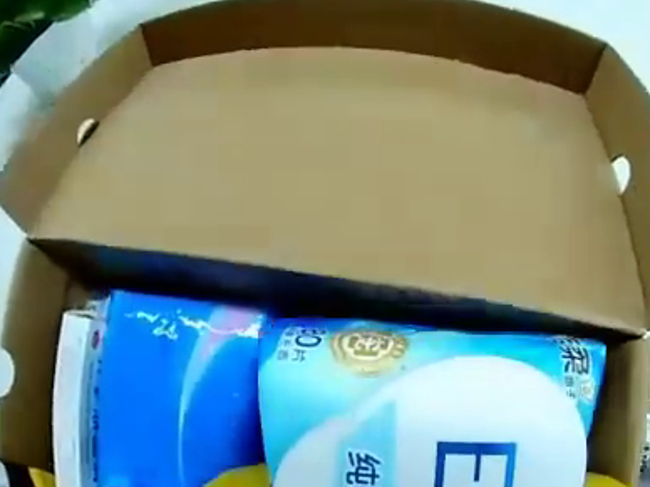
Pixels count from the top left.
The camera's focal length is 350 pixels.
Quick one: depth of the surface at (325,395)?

73 millimeters

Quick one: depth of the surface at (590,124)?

148 millimeters

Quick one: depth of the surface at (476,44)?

178 millimeters

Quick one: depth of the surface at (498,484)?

53 millimeters

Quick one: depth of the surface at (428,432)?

60 millimeters

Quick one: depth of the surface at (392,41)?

191 millimeters

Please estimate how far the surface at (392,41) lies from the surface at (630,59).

335 millimeters

